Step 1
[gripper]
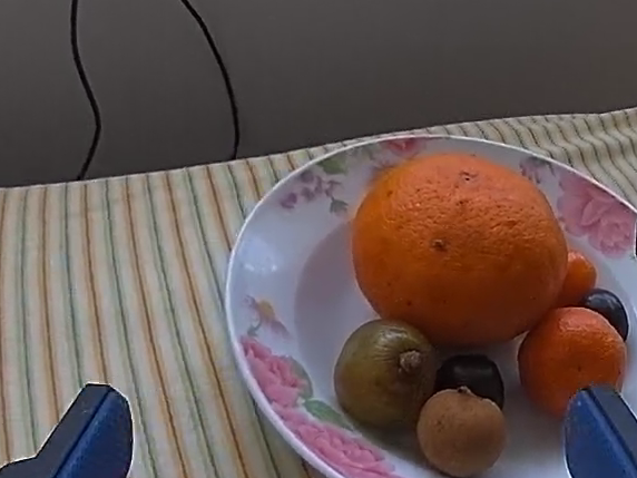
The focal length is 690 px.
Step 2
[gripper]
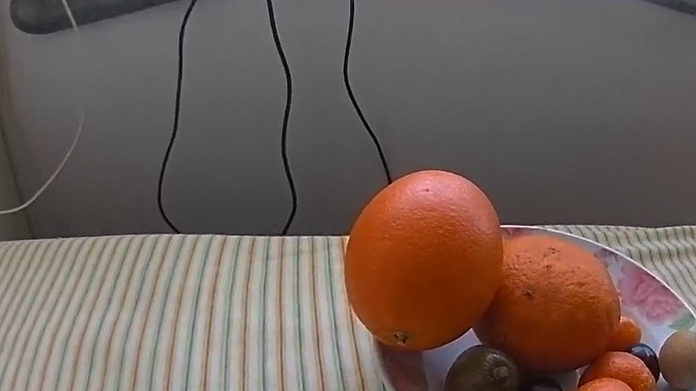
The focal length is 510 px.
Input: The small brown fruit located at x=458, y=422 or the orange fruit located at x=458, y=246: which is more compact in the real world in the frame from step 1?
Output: the small brown fruit
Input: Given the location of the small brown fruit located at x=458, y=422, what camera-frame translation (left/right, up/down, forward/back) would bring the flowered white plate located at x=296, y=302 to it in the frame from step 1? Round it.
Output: right by 0.05 m, down by 0.03 m, back by 0.05 m
